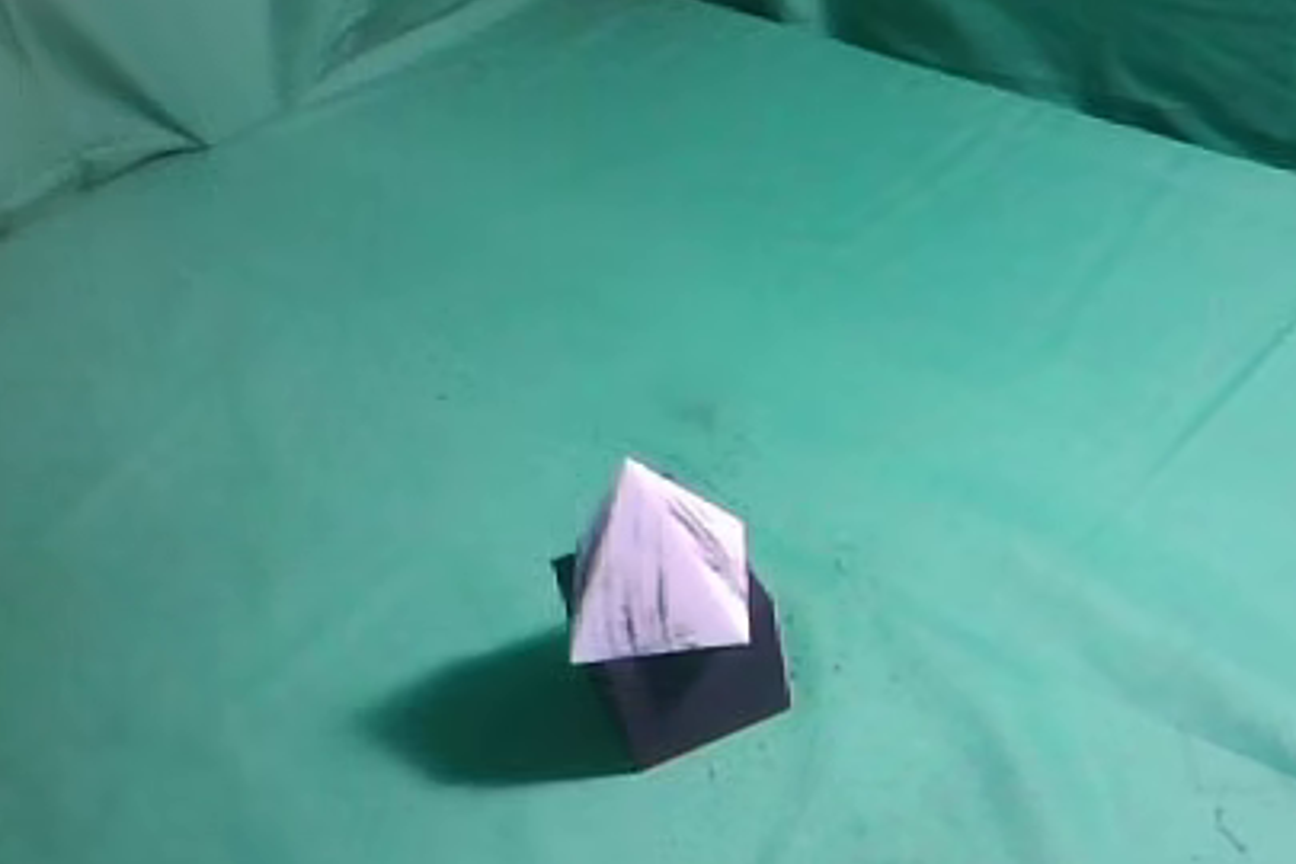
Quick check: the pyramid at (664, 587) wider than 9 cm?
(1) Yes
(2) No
2
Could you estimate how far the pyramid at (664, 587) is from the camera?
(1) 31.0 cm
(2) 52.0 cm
2
